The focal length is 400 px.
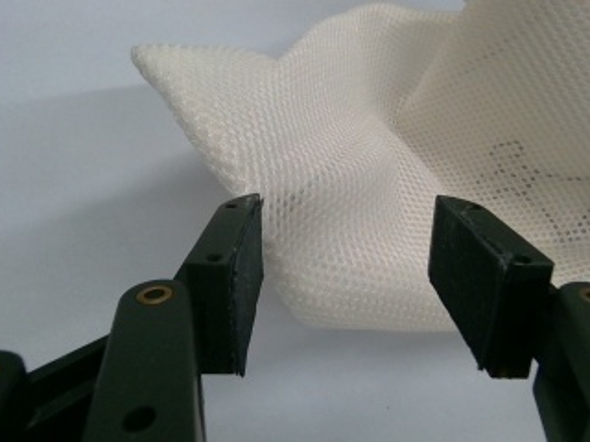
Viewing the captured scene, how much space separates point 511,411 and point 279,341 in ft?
0.44

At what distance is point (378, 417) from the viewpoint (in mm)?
183

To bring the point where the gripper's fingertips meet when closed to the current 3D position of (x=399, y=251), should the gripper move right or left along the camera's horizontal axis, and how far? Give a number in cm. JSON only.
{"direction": "right", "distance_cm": 3.1}

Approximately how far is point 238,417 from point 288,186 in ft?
0.32

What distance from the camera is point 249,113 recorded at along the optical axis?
15.7 cm

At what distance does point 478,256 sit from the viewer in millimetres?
82

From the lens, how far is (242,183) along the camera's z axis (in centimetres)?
13.4

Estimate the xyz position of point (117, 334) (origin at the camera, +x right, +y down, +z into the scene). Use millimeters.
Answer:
(-28, 18, 63)

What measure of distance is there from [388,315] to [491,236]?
0.09 metres

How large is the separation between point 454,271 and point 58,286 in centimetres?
15.3

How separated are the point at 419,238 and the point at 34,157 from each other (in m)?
0.18

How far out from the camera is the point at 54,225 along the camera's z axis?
17.7cm

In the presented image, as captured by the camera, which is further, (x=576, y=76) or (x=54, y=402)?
(x=576, y=76)

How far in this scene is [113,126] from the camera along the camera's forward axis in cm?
21.0

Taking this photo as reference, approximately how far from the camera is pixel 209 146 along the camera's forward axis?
13.5 centimetres

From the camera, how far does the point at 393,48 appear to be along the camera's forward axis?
0.791 ft

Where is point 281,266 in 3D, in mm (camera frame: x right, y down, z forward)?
(-4, 15, 135)

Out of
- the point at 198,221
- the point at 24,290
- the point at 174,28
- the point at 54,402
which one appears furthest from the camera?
the point at 174,28

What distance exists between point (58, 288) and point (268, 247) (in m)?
0.10

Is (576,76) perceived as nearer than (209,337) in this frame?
No

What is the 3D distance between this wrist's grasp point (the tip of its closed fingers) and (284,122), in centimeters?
7.3

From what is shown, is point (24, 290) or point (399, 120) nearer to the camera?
point (24, 290)

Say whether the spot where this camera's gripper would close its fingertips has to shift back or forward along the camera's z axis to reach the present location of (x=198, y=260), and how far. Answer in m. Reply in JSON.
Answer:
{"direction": "back", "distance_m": 0.034}

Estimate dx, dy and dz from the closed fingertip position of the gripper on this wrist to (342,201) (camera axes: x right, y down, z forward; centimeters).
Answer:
(0.6, -1.0, 5.2)

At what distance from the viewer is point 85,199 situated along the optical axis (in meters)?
0.19

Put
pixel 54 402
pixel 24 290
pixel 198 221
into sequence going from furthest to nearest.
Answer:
pixel 198 221
pixel 24 290
pixel 54 402

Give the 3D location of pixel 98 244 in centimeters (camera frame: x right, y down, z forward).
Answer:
(-8.6, 1.0, 17.9)
